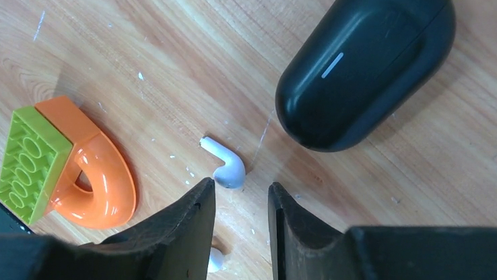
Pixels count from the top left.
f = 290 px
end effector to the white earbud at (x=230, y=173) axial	0.005 meters
